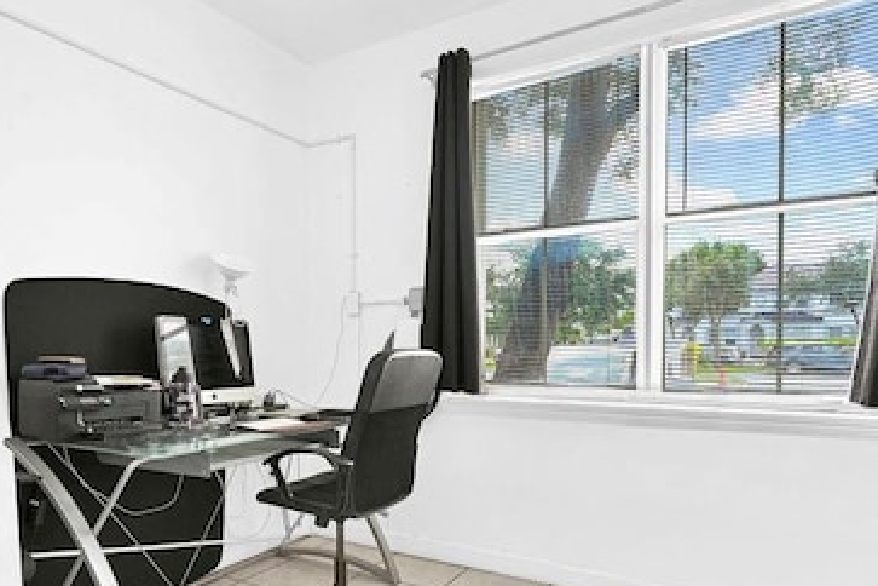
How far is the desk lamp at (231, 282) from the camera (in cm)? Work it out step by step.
Endpoints: (225, 253), (243, 318)
Physical size ≈ 32.8 cm
Apparent size = √((243 − 225)² + (318 − 253)²) = 67 px
Focal length ≈ 620 px
Distance from the camera = focal length × physical size ÷ apparent size = 620 × 32.8 ÷ 67 = 303.5 cm
